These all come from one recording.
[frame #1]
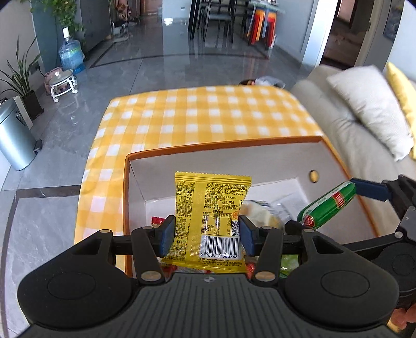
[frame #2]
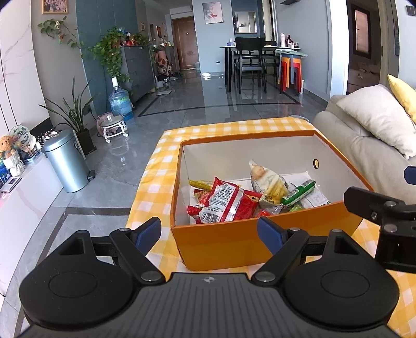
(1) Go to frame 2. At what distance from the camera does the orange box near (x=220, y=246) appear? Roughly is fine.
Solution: I'd say 23 cm.
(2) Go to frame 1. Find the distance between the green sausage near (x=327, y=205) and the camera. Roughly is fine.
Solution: It's roughly 15 cm from the lens.
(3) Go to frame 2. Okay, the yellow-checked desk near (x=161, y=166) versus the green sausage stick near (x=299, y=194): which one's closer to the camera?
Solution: The green sausage stick sits closer.
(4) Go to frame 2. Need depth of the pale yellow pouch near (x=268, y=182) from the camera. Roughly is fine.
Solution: Roughly 33 cm from the viewpoint.
